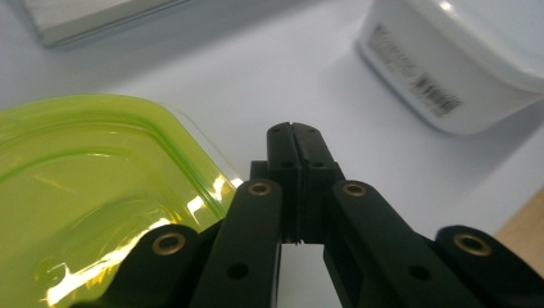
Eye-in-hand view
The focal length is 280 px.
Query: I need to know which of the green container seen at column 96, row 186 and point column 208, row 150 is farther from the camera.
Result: Point column 208, row 150
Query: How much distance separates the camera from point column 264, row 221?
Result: 0.066 m
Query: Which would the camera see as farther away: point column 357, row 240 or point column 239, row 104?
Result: Point column 239, row 104
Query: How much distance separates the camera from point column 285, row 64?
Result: 0.190 m
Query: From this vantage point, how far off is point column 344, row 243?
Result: 0.070 m
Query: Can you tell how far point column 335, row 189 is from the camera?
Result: 0.077 m
